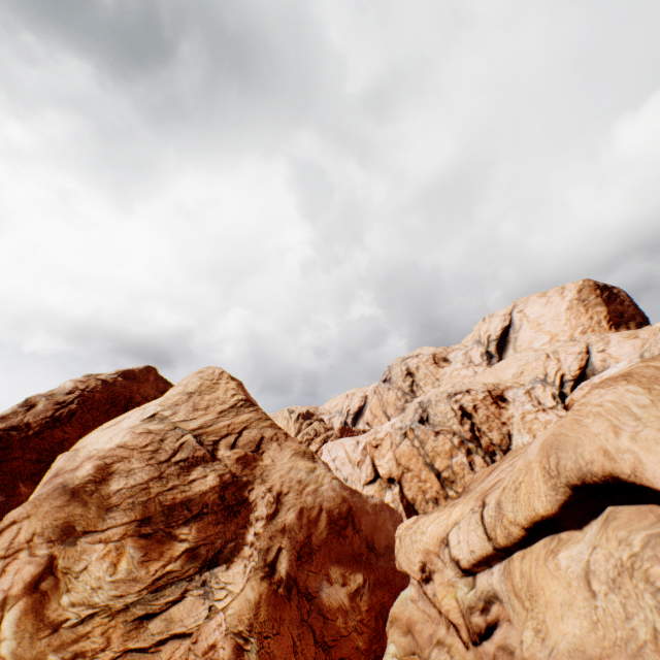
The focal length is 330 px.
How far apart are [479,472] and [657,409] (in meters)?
11.1

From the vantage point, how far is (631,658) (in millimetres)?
7480

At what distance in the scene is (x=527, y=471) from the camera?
10.9 m

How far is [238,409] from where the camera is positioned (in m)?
31.8

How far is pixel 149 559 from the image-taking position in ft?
65.1

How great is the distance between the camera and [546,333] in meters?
69.3

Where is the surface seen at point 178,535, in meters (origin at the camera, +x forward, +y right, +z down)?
(20.92, -9.58, 13.04)

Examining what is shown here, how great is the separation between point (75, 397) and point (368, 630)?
4296cm

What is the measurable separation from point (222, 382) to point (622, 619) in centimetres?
3274

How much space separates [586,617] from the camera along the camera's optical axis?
853 centimetres

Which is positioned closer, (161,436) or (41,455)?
(161,436)

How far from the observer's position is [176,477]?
23.0 metres

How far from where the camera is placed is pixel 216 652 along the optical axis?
17.1m

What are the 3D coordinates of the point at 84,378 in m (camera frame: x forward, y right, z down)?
(45.41, -33.84, 6.74)

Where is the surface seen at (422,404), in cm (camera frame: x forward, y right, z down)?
(4681, 1309, 1061)

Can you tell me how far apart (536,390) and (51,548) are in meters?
50.4

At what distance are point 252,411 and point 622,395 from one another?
93.1 feet

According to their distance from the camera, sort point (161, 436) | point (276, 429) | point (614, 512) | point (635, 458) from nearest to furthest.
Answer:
1. point (635, 458)
2. point (614, 512)
3. point (161, 436)
4. point (276, 429)

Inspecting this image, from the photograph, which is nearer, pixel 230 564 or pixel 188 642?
pixel 188 642

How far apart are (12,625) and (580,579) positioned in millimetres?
25544

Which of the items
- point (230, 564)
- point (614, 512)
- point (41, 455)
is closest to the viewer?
point (614, 512)

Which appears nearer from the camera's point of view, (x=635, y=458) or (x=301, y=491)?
(x=635, y=458)

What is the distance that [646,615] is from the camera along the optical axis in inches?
294
